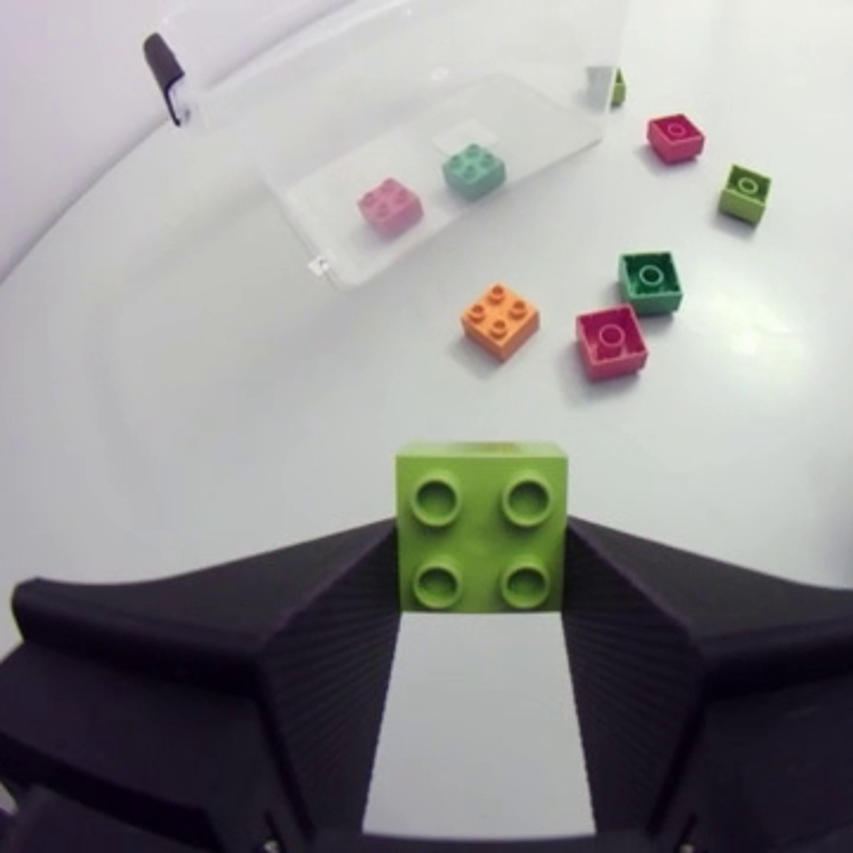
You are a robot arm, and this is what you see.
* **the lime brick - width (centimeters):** 3.1
